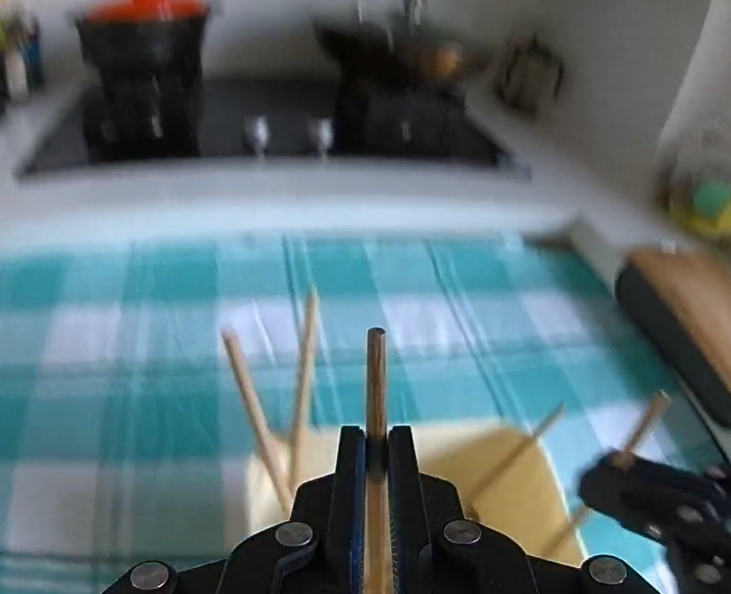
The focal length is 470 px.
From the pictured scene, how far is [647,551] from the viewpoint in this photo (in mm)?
317

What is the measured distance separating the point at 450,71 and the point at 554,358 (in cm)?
46.4

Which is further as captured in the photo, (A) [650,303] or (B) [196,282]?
(A) [650,303]

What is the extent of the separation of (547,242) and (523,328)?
0.707ft

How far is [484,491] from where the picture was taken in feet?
0.825

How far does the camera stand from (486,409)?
0.418 meters

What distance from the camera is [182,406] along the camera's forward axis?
1.191 ft

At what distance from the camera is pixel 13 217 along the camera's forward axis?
1.388 ft

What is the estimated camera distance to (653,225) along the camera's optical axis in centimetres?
68.7

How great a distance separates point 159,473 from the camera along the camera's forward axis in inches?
12.35

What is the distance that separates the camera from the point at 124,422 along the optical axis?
1.109 feet

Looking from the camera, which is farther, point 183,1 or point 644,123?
point 644,123

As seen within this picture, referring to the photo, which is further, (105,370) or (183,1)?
(183,1)

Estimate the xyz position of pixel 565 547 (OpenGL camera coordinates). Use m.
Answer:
(0.104, -0.129, -0.202)

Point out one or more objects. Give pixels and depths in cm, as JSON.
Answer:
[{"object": "dark chopstick", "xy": [376, 374], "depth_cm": 13.7}]

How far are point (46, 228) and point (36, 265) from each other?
4.4 centimetres

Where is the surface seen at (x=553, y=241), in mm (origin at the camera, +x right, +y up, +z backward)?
(285, 86, -670)

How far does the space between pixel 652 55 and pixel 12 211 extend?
1.046 meters
